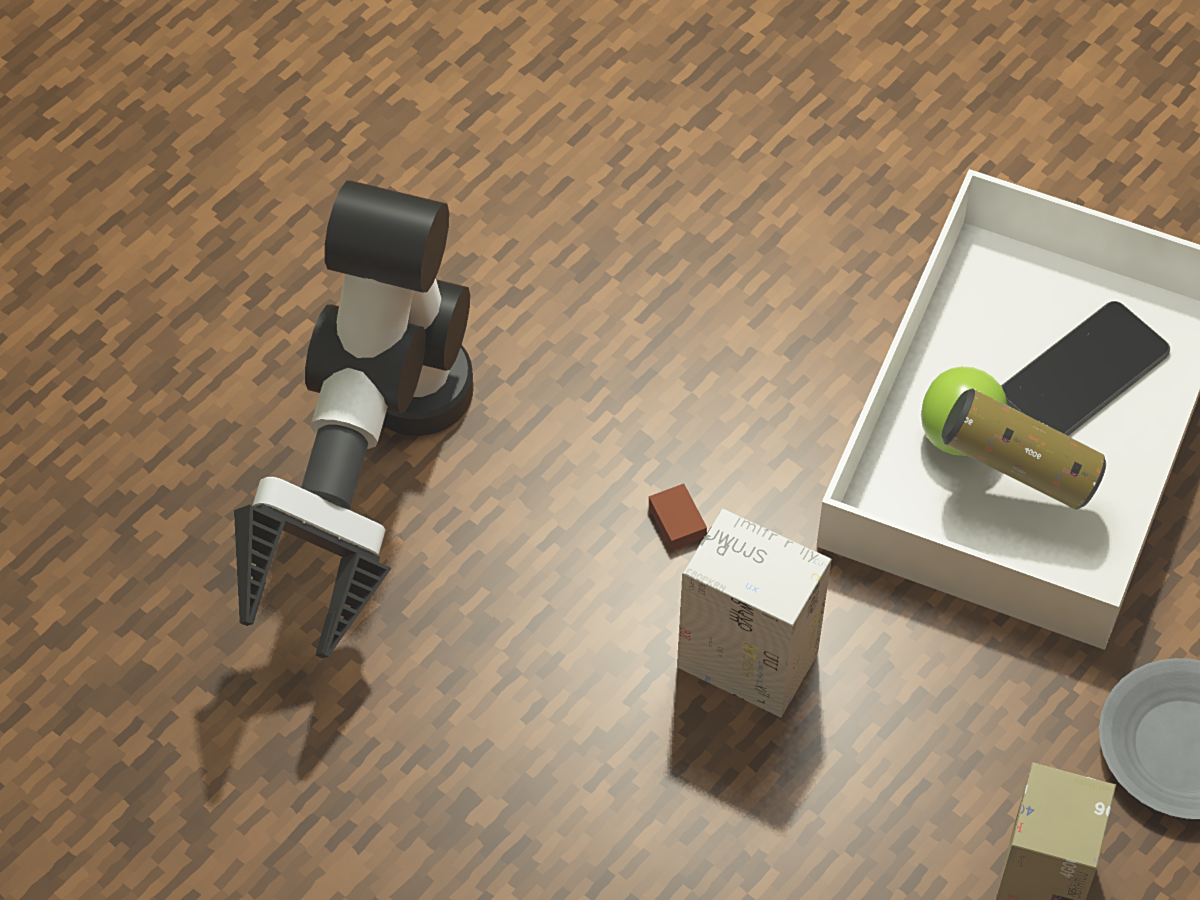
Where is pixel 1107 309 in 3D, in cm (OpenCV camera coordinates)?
(45.8, -12.7, 266.6)

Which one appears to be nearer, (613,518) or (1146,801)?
(1146,801)

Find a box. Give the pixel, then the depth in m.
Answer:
[1056,836], 2.262 m

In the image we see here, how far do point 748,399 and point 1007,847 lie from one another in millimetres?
476

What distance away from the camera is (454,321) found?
8.222 feet

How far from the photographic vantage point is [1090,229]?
2.661 meters

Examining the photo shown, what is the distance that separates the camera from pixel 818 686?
247.4 cm

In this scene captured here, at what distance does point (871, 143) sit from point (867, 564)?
18.00 inches

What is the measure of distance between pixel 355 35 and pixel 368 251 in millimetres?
566

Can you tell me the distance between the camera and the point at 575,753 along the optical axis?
8.004 feet

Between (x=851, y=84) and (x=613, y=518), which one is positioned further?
(x=851, y=84)

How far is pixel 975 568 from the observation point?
2.471 m

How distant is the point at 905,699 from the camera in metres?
2.468

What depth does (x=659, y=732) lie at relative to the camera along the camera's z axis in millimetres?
2450

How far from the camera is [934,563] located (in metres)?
2.491

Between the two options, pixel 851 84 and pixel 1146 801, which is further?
pixel 851 84

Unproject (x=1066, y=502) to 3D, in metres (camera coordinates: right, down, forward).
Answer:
(0.396, 0.045, 2.507)

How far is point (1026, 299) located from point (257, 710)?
0.791 m
